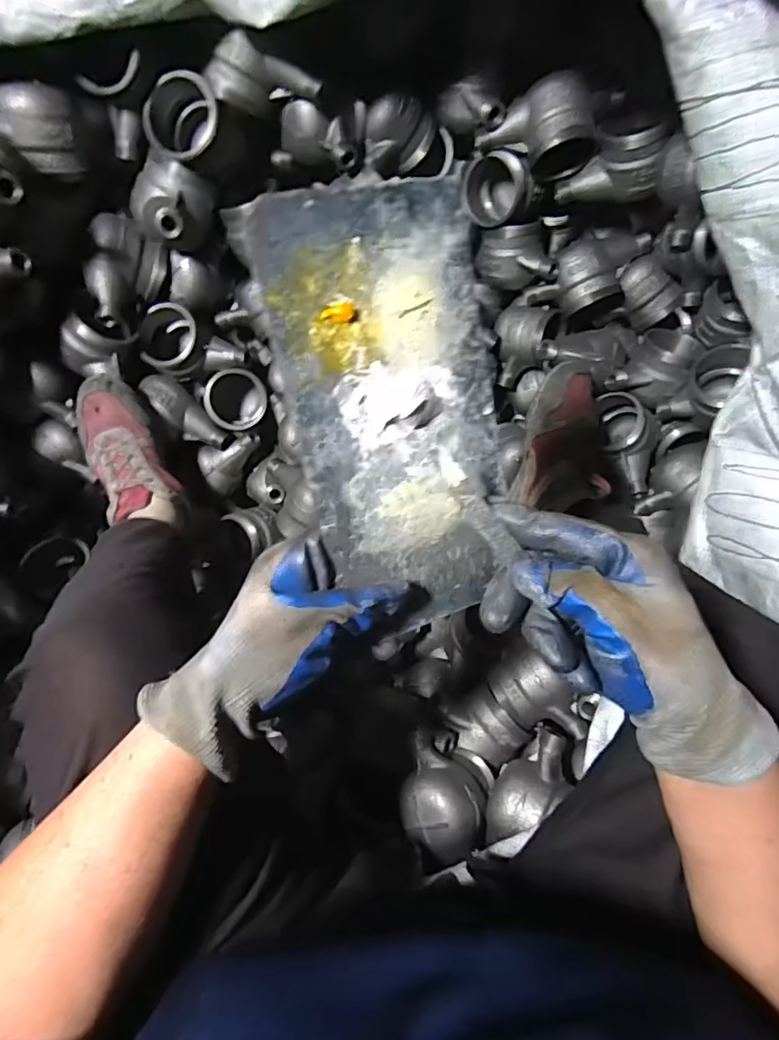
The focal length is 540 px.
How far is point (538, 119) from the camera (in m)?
0.569
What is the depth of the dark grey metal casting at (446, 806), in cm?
53.5
